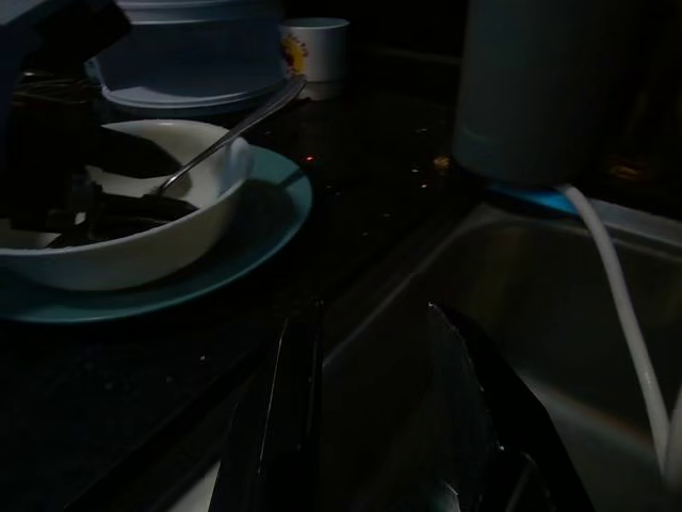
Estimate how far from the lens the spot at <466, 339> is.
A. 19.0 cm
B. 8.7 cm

B. 8.7 cm

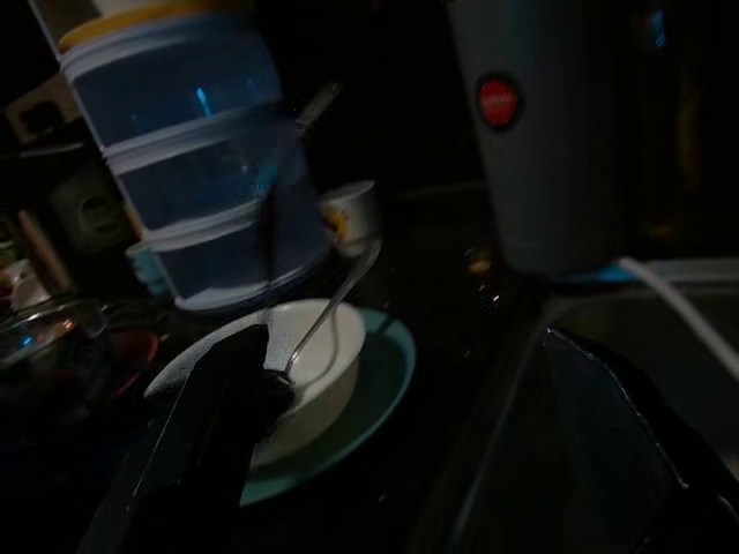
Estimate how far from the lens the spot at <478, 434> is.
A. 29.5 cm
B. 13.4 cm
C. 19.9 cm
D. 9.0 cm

A. 29.5 cm

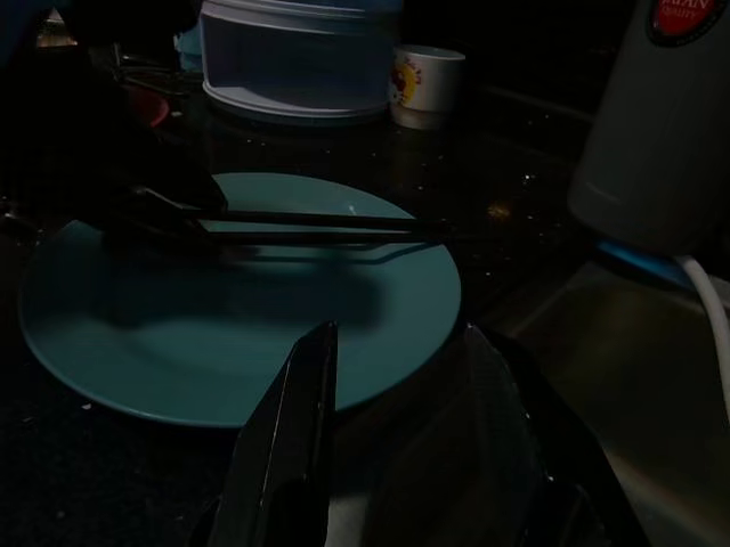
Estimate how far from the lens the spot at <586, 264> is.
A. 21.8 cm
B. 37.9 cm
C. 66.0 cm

B. 37.9 cm

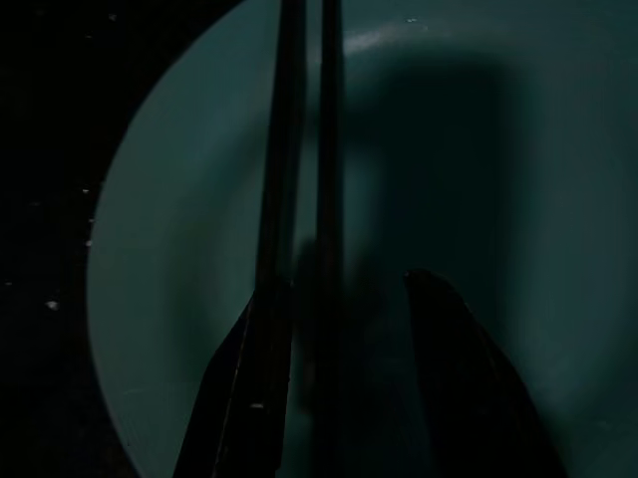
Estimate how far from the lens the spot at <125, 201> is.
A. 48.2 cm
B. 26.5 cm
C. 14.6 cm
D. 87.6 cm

C. 14.6 cm

